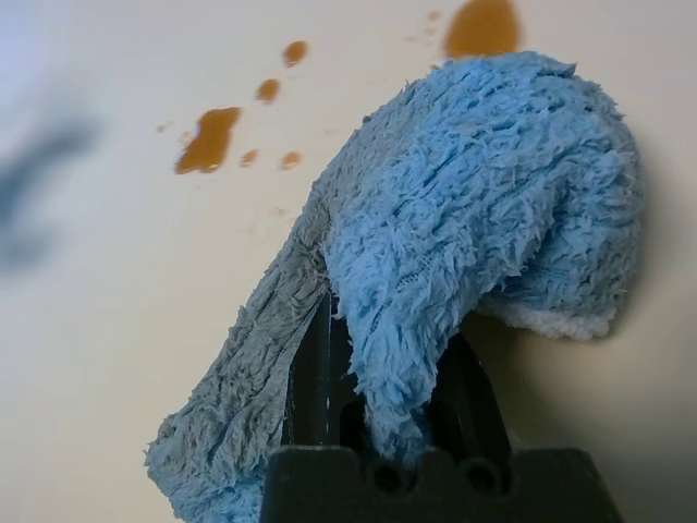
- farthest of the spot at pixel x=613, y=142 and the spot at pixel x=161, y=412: the spot at pixel x=161, y=412
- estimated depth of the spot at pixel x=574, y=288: 9.7 cm
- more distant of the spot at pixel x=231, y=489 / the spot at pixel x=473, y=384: the spot at pixel x=231, y=489
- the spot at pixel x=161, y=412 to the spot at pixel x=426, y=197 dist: 13.2 cm
